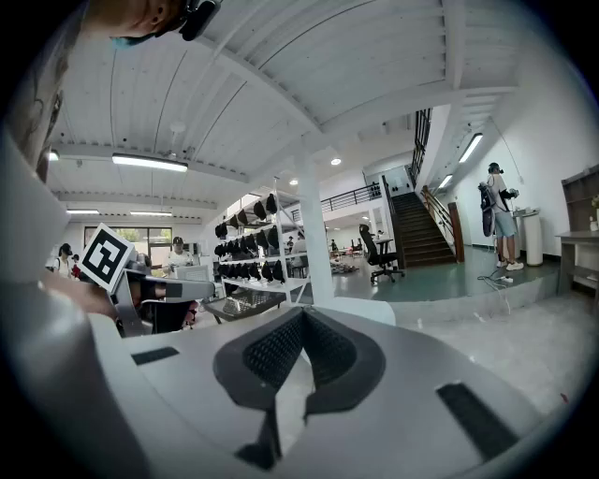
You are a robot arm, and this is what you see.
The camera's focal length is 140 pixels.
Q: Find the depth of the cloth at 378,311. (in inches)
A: Around 27.6 inches
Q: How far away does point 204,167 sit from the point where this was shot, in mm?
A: Around 2162 millimetres
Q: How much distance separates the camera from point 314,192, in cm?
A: Around 196.7 centimetres
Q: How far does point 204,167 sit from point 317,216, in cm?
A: Around 227.0 centimetres
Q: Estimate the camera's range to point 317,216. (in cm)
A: Around 195.9 centimetres
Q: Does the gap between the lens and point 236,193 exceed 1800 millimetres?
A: Yes
